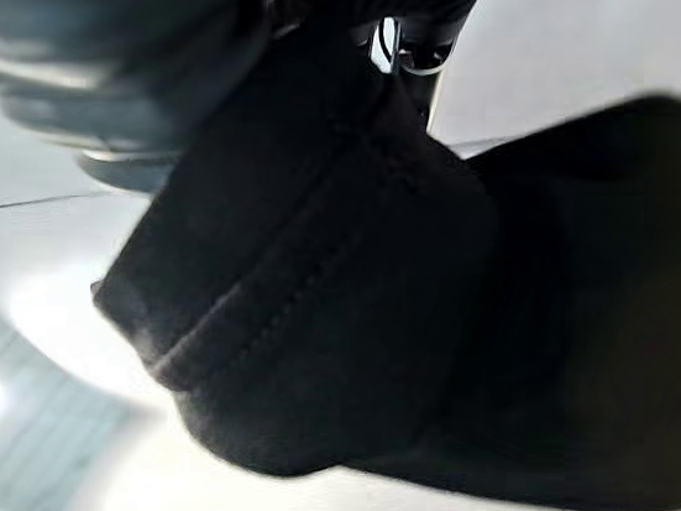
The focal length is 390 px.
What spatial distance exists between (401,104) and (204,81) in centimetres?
3.2

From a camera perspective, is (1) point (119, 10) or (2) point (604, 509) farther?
(2) point (604, 509)

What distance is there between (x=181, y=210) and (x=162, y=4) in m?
0.03

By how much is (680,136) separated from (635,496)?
2.43 inches

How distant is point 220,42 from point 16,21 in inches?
0.96

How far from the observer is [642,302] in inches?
2.66

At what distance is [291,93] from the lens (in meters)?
0.06

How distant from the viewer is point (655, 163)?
6.6cm

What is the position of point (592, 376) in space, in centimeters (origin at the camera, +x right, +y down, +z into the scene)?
(4.3, 2.1, 6.9)

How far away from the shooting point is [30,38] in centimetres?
4.7

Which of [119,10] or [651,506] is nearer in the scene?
[119,10]

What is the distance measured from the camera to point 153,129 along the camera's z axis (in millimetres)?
59

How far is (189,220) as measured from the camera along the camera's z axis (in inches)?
2.44

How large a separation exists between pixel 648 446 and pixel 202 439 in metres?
0.08

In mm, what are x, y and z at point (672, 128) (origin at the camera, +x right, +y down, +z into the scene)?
(51, -20, 65)

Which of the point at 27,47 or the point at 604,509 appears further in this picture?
the point at 604,509

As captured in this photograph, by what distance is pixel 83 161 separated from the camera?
2.70 inches

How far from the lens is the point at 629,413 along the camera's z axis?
0.07 meters

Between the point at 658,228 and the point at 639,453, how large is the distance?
37 millimetres

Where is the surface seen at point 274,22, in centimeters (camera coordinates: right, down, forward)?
(-1.0, -3.6, 6.2)

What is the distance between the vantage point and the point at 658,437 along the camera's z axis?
2.61 inches
